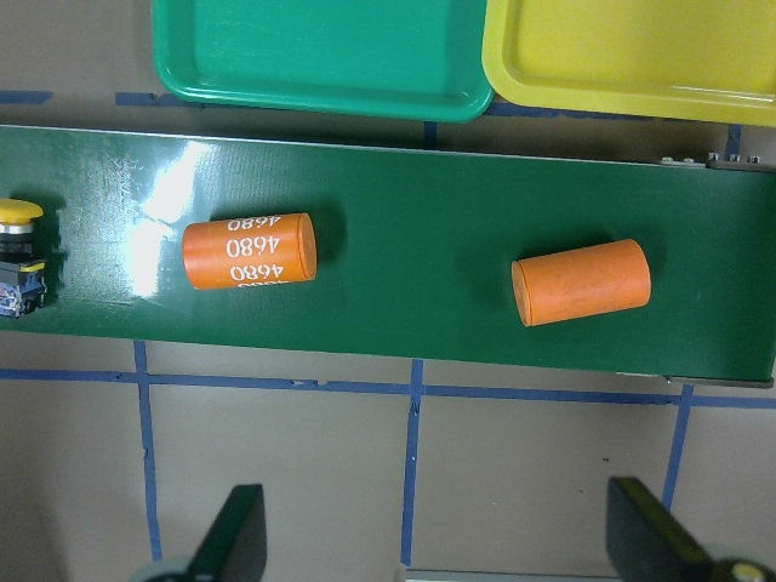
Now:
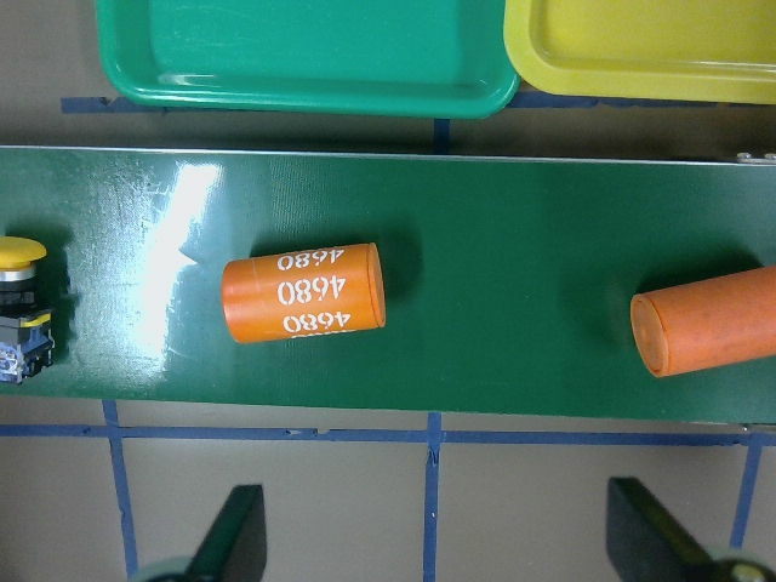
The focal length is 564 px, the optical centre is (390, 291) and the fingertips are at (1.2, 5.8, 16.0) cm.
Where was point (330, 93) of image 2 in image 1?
[336, 98]
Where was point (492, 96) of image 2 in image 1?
[471, 105]
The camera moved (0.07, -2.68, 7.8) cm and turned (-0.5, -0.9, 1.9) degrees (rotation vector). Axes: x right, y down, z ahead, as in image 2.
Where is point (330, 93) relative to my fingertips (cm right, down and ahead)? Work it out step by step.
In image 1: (336, 98)
Lens distortion: small
With the camera's turn undone = (336, 98) rotated by (0.5, 0.9, -1.9) degrees = (338, 95)
Disparity in x = 338 - 330 = 8 px, too small to triangulate
Depth ≈ 33.9 cm
Right of the camera = (x - centre x) * depth / focal length = (330 - 390) * 33.9 / 564 = -3.6 cm
Down from the camera = (y - centre y) * depth / focal length = (93 - 291) * 33.9 / 564 = -11.9 cm
From the fingertips = (right, down, depth) - fingertips = (-3.6, -11.9, 33.9) - (1.2, 5.8, 16.0) = (-4.8, -17.7, 17.9) cm
Between the fingers? no
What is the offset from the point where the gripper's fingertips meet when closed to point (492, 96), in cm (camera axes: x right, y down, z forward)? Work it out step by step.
In image 1: (471, 105)
Lens distortion: small
With the camera's turn undone = (471, 105) rotated by (0.5, 0.9, -1.9) degrees = (474, 96)
Disparity in x = 474 - 492 = -18 px
Pixels from centre = 474 - 390 = 84 px
Depth = (focal length * move right - pixels from centre * move ahead) / disparity = (564 * 0.07 - 84 * 7.8) / (-18) = (39.48 - 655.2) / (-18) = -615.72 / (-18) = 34.2 cm
Right of the camera = (x - centre x) * depth / focal length = (492 - 390) * 34.2 / 564 = 6.2 cm
Down from the camera = (y - centre y) * depth / focal length = (96 - 291) * 34.2 / 564 = -11.8 cm
From the fingertips = (right, down, depth) - fingertips = (6.2, -11.8, 34.2) - (1.2, 5.8, 16.0) = (5.0, -17.6, 18.2) cm
Between the fingers? no
